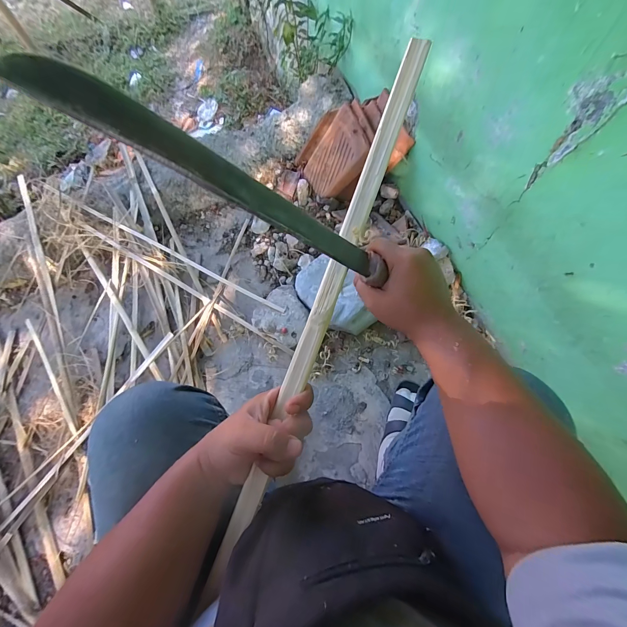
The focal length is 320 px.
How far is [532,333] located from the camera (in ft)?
2.22

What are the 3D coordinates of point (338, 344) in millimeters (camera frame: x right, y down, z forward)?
(66, 82, 851)

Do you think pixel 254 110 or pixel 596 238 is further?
pixel 254 110

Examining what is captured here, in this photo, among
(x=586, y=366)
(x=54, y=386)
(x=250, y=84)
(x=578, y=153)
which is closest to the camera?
(x=578, y=153)

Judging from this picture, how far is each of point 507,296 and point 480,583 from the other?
1.841ft

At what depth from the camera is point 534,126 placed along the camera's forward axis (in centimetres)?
50.5

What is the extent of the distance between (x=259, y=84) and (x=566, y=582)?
226.2 centimetres

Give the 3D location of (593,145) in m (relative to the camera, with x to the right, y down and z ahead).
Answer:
(0.386, -0.232, 0.439)

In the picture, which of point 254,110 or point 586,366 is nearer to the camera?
point 586,366

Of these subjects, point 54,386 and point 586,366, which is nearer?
point 586,366

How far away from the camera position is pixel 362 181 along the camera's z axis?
1.112ft

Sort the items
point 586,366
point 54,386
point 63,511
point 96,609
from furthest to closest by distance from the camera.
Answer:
point 54,386, point 63,511, point 586,366, point 96,609

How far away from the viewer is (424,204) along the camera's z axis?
87.9 centimetres

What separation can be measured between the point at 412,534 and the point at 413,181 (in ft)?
2.78

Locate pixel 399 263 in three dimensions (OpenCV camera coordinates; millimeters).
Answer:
(88, -51, 326)

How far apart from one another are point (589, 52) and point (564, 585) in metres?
0.58

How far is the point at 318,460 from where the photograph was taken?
73.7 cm

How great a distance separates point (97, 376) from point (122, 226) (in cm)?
44.6

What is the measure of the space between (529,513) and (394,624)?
13.7 centimetres

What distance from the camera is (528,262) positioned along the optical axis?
616mm

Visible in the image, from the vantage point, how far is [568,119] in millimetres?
456

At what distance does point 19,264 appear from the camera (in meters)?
0.96

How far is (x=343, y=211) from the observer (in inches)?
39.25
